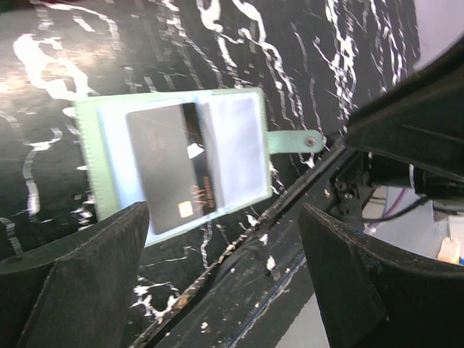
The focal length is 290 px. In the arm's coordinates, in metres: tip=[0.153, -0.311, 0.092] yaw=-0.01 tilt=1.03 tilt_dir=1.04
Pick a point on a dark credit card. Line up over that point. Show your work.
Dark credit card: pixel (168, 168)
Going straight down, the gripper lands at: (163, 199)
Offset right in the image ~ 0.004 m
Offset up in the image ~ 0.021 m
Image right, in the arm's axes = (cos(yaw), sin(yaw)) = (cos(-0.01), sin(-0.01)) = (1.000, -0.010)
Image up, in the arm's axes = (-sin(yaw), cos(yaw)) = (0.010, 1.000)
Move = offset right * image right + offset up * image up = 0.004 * (1.000, -0.010) + 0.021 * (0.010, 1.000) = (0.004, 0.021) m
Goal = tip + move = (0.153, -0.311) + (0.004, 0.021) = (0.157, -0.290) m
Length of the move = sqrt(0.004**2 + 0.021**2) = 0.021 m
Lined up already (within 0.02 m)? 0.021 >= 0.02, so no
